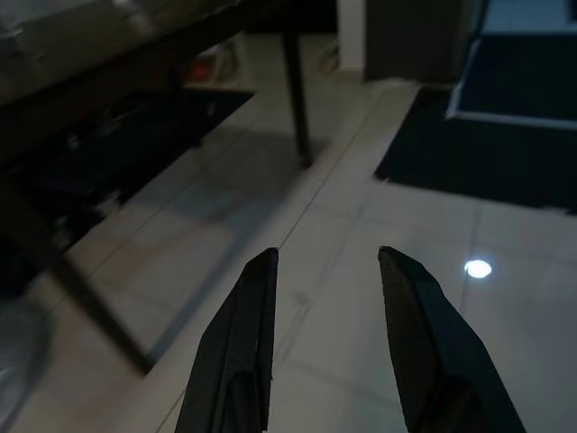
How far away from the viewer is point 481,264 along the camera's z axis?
1003 millimetres

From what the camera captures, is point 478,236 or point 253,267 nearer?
point 253,267

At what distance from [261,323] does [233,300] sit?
11 mm

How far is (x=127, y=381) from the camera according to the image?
898 mm

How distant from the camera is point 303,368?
2.829 ft

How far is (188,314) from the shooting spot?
40.23 inches

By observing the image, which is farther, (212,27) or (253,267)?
(212,27)

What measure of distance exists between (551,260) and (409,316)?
113.5cm

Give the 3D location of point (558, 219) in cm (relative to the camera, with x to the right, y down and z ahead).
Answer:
(80.3, 2.7, 108.8)

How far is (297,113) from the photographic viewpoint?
134.2 centimetres

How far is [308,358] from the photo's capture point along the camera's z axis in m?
0.876

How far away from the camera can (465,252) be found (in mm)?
1045

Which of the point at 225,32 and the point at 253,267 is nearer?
the point at 253,267

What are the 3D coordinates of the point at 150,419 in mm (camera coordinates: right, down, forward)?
(-309, 469, 822)

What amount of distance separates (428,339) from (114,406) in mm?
994

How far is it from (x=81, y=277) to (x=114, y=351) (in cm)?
35.2

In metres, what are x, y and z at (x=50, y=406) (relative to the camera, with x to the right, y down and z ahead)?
(-0.569, 0.469, 0.882)

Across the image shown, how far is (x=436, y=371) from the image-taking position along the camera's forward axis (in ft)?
0.228

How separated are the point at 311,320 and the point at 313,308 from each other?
38 millimetres

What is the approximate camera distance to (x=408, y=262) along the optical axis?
101 millimetres

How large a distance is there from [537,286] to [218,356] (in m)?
1.089
